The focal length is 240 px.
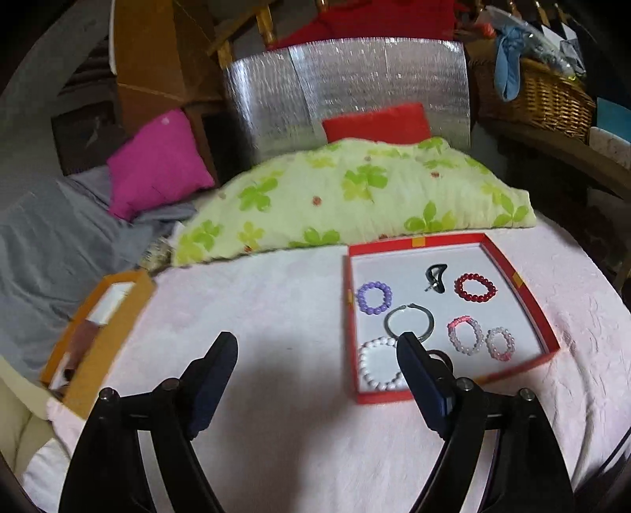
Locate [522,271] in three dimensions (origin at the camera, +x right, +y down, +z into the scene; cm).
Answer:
(37.3, 0.0, 31.7)

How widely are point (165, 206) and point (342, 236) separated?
0.605 m

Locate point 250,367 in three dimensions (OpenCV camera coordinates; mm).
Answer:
(-83, 124, 286)

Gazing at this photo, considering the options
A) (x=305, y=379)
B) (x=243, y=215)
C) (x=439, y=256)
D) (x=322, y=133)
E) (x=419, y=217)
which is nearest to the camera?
(x=305, y=379)

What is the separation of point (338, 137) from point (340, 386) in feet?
2.865

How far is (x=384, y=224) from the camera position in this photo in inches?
17.43

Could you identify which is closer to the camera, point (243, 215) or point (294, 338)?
point (294, 338)

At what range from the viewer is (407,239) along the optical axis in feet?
1.296

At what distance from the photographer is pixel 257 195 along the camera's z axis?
0.494 meters

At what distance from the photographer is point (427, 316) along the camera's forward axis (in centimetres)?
28.9

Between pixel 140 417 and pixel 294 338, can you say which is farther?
pixel 294 338

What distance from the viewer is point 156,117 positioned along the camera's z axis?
2.155ft

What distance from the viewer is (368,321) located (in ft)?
1.012

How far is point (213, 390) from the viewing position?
83 millimetres

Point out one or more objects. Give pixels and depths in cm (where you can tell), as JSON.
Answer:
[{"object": "green leafy pillow", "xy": [355, 200], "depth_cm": 44.9}, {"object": "pink bedcover", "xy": [275, 300], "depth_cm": 38.0}, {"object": "red tray", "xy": [529, 304]}]

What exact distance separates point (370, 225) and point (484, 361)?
1.029 ft

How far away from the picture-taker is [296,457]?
0.622 ft

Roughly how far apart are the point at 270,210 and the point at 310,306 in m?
0.226
